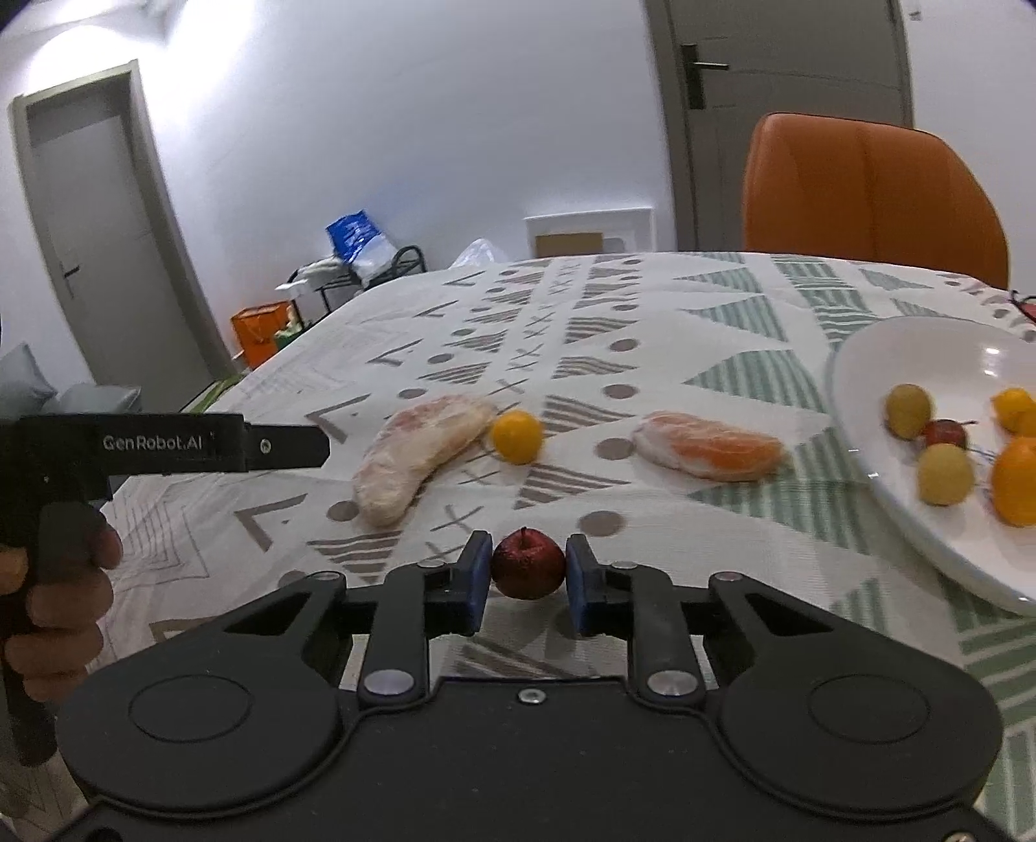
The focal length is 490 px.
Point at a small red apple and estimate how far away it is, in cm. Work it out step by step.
Location: (526, 565)
Edges: (496, 586), (557, 545)
Apparent size = √((557 − 496)² + (586 − 545)²) = 73 px
True size ≈ 1.9 cm
Depth = focal length × true size / apparent size = 490 × 1.9 / 73 = 12.8 cm
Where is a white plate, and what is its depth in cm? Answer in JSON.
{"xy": [872, 361], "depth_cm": 19.6}
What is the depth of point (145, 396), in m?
1.934
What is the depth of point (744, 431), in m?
0.194
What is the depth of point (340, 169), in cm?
170.7
